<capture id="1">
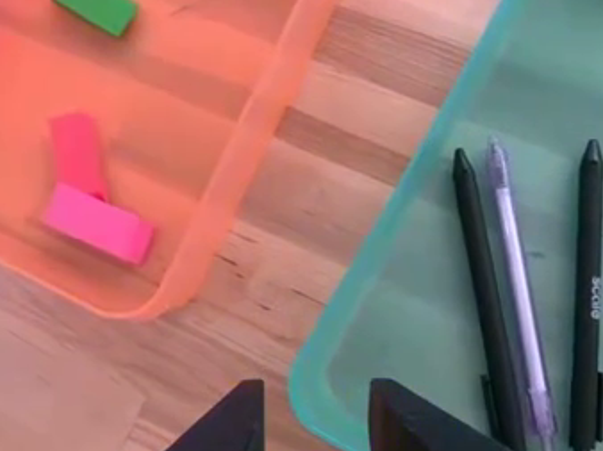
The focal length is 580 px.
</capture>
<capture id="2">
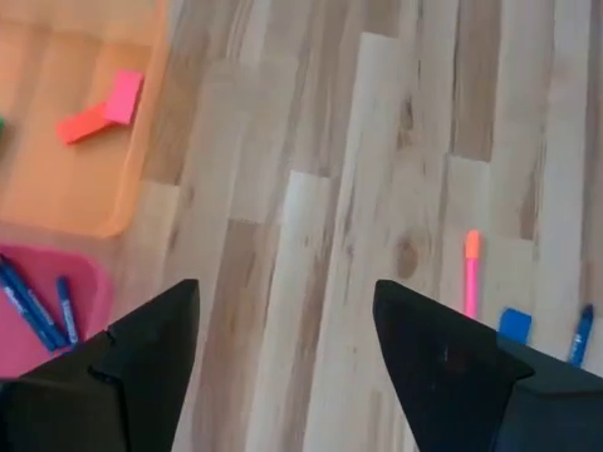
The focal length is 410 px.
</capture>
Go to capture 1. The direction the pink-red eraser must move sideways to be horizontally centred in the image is right.
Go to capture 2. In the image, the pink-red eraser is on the left.
